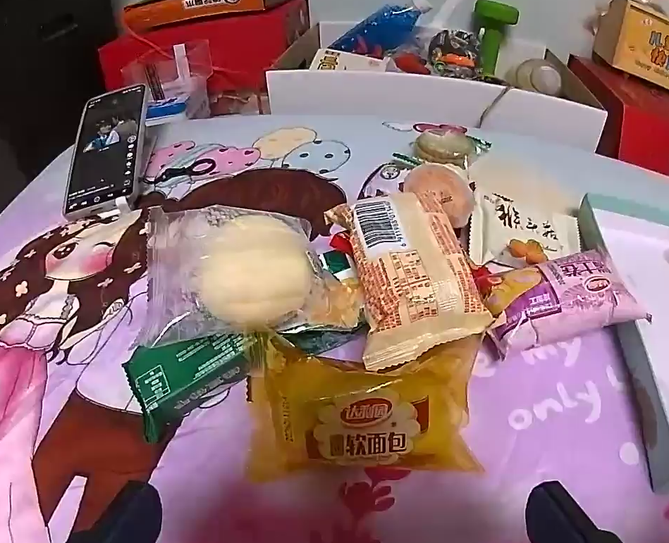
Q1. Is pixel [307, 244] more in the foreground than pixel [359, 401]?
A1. no

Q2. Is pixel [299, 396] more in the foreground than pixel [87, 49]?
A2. yes

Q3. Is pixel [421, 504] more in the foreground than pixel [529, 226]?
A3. yes

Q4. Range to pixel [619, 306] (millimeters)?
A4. 204 mm

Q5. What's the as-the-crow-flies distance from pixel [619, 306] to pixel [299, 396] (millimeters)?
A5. 181 mm

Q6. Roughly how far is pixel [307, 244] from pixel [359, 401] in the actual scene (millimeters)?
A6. 80 mm

